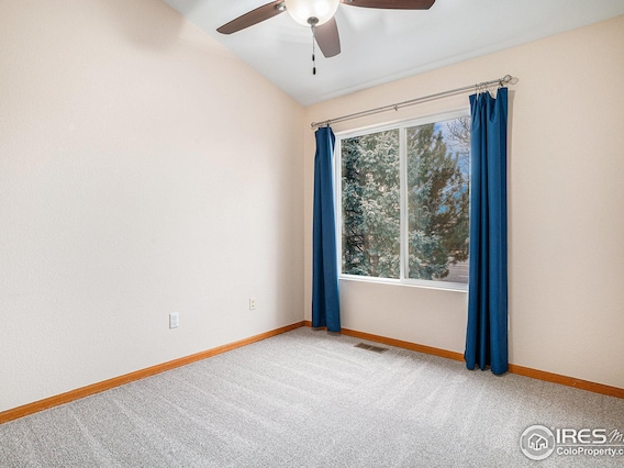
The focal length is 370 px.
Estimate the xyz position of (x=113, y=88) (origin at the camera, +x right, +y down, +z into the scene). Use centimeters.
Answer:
(-141, -104, 257)

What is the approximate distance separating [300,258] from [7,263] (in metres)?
2.65

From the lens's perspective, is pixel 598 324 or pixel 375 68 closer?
pixel 598 324

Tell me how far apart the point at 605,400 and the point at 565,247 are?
1.01 meters

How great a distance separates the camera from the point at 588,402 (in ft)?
7.77

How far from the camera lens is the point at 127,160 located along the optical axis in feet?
8.69

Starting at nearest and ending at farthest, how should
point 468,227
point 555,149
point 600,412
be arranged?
point 600,412
point 555,149
point 468,227

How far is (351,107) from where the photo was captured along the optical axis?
3773mm

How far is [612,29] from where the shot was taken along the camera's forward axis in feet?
8.05

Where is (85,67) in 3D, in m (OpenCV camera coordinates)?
(-1.53, -1.12, 2.43)

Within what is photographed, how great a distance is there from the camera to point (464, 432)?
202 cm

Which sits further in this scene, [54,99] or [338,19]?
[338,19]

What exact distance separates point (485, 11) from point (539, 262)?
1.81m

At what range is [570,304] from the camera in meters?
2.61

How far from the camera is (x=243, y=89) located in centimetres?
349

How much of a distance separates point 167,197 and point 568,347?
3.17m

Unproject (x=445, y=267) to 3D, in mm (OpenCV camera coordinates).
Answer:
(1183, 297, 3268)

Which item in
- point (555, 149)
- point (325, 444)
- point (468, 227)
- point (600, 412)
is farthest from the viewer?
point (468, 227)

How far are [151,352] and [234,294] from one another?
2.89 ft

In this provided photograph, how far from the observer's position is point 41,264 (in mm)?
2233

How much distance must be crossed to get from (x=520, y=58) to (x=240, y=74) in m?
2.36

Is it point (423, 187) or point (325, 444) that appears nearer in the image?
point (325, 444)

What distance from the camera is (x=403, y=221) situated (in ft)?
11.4
